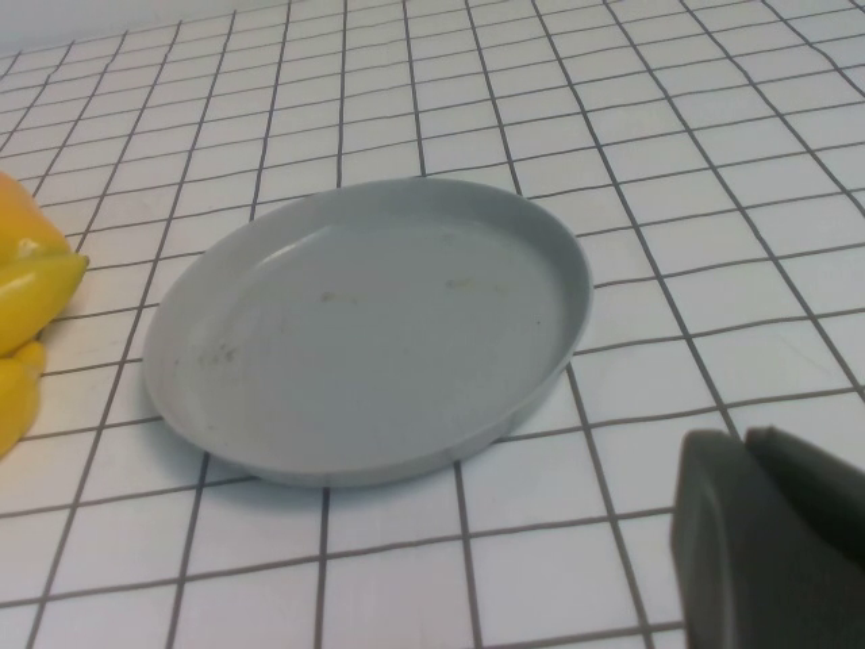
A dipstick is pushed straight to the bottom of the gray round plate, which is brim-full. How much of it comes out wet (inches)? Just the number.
0.6

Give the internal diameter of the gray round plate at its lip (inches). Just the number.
7.2

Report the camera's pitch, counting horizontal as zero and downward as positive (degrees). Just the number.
40

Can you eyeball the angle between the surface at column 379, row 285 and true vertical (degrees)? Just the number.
89

